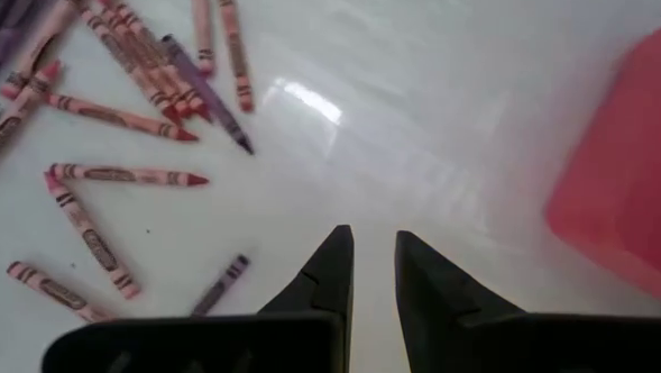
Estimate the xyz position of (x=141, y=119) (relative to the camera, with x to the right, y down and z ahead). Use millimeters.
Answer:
(-119, -42, 232)

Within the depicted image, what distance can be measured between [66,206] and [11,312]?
7.0cm

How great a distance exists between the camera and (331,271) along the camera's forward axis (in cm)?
7.5

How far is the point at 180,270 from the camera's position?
0.763 ft

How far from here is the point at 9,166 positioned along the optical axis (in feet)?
0.752

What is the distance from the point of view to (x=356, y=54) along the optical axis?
25.0 cm

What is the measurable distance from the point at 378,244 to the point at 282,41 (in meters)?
0.152

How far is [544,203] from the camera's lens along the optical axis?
0.824 ft

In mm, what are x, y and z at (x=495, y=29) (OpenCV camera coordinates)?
(119, -113, 256)

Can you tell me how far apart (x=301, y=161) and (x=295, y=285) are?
17.8cm

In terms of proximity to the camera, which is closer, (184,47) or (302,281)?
(302,281)

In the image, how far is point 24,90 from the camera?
0.230 meters

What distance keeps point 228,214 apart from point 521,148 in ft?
0.677

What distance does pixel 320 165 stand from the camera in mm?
243

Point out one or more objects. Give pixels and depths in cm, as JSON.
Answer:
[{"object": "red tray", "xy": [641, 194], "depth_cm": 23.1}]

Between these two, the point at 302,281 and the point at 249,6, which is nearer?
the point at 302,281

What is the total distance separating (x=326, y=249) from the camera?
0.285 feet
